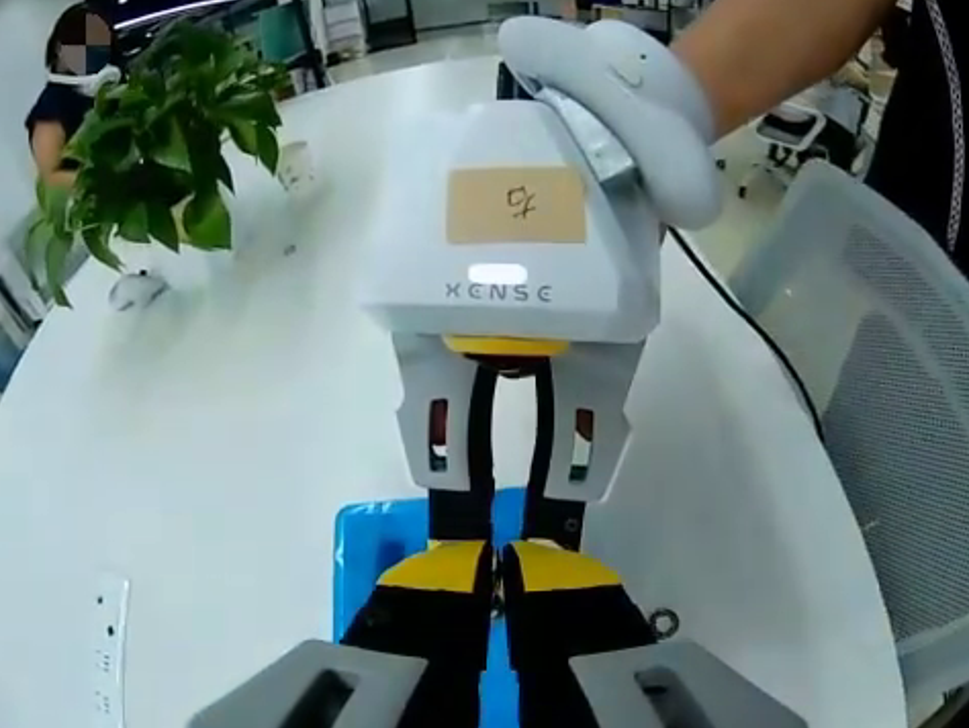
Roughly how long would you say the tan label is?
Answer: Approximately 2.6 centimetres
